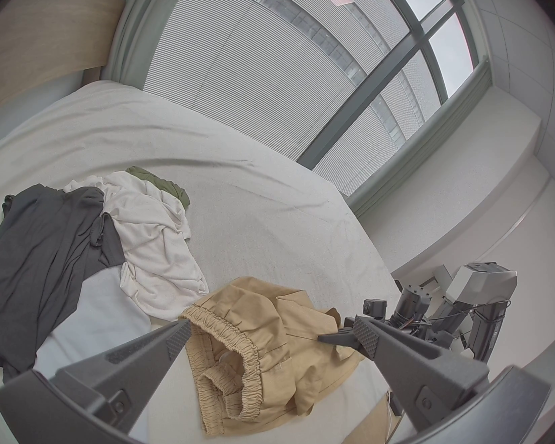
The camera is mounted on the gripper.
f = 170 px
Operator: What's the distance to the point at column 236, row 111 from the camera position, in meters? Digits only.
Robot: 1.066
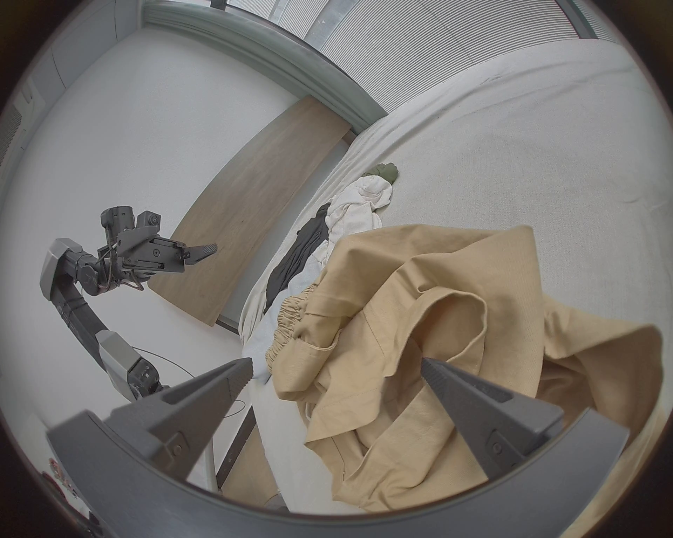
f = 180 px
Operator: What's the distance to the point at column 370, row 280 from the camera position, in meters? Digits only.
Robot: 0.164
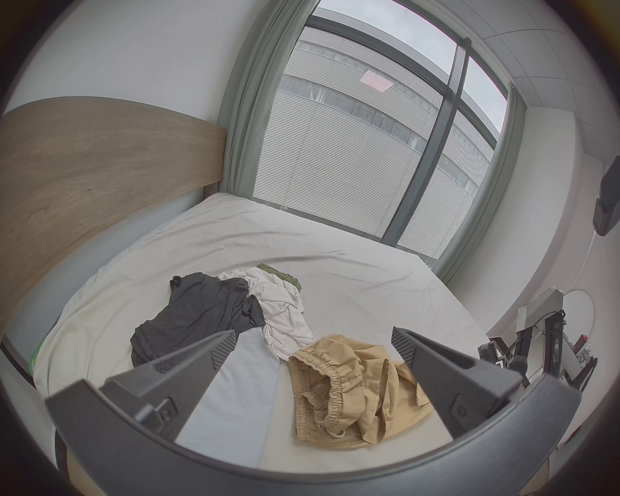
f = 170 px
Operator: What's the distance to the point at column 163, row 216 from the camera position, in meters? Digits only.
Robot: 0.637
